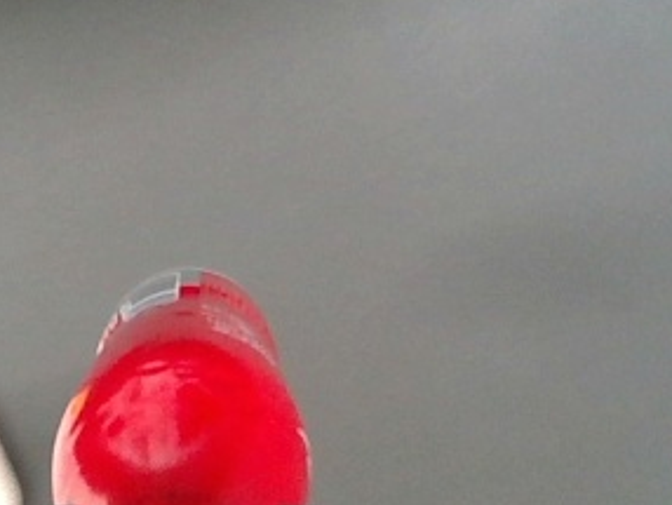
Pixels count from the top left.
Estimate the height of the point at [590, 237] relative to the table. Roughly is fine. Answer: 0 inches
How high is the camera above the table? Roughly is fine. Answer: 21 inches
